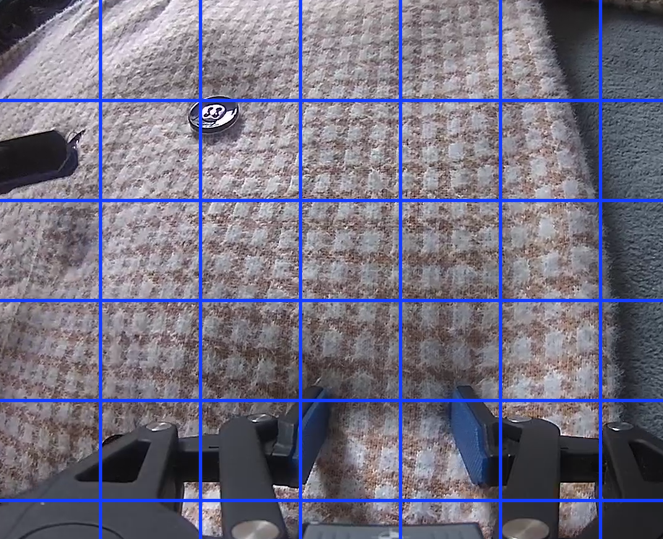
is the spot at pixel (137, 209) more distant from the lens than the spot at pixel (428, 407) Yes
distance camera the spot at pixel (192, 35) Somewhere near 257 millimeters.
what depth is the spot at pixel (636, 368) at The camera is 137 millimeters from the spot at pixel (636, 368).
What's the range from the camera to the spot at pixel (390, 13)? The depth is 231 millimeters.
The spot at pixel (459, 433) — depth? About 112 millimeters from the camera.
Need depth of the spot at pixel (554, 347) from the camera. Around 140 millimeters.
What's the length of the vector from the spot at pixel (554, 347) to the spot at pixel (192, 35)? I get 267 millimeters.
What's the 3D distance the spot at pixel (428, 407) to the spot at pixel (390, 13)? About 208 millimeters.
